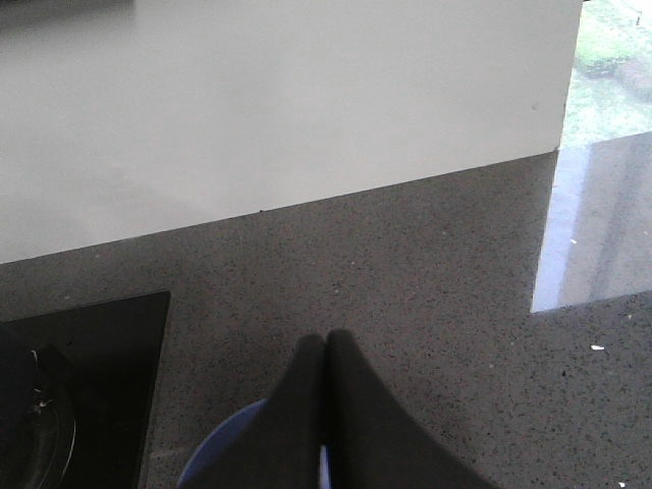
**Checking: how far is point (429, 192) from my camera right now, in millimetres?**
roughly 587 mm

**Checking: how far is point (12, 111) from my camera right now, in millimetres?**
roughly 484 mm

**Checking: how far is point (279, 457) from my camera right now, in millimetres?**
roughly 67 mm

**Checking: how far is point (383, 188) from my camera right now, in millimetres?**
roughly 605 mm

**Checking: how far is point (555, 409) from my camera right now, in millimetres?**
roughly 387 mm

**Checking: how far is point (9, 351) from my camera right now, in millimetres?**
roughly 385 mm

